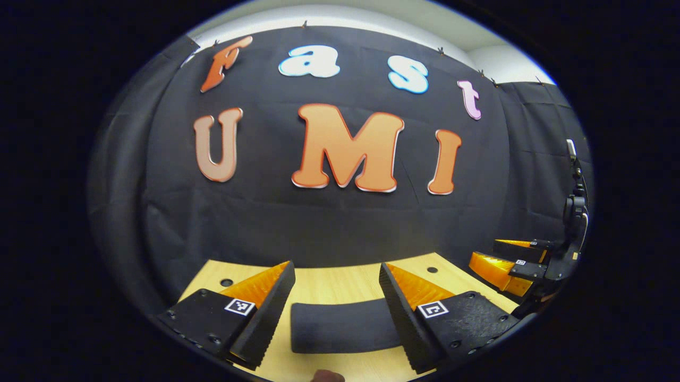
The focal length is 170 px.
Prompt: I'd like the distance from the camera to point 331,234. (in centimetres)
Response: 57.4 centimetres

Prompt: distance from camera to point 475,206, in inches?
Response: 21.5 inches

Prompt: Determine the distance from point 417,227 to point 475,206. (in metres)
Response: 0.291 metres

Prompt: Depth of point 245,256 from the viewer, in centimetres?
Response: 55.7 centimetres

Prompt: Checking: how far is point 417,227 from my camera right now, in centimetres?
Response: 59.6 centimetres

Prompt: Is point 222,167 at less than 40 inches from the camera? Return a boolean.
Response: true

